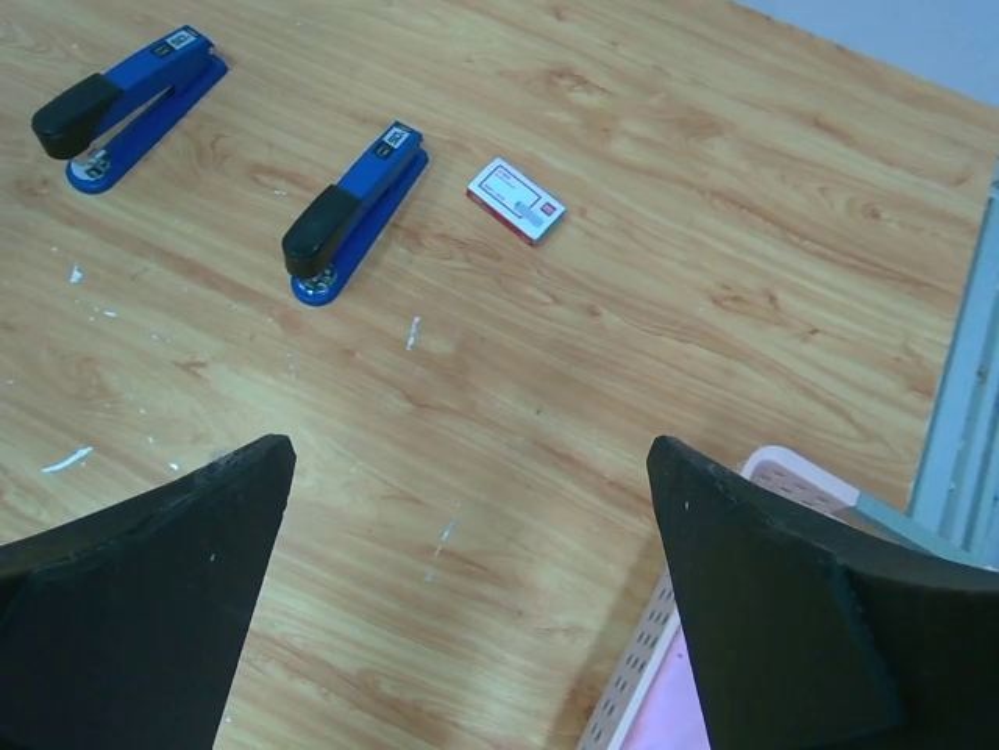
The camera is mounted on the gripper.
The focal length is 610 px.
The estimate for the length of the blue stapler @ (x=175, y=71) is 14.3cm.
The blue stapler @ (x=175, y=71) is at a depth of 46.1cm.
The vector from the pink perforated basket @ (x=647, y=678) to the blue stapler @ (x=175, y=71) has a length of 53.3cm.
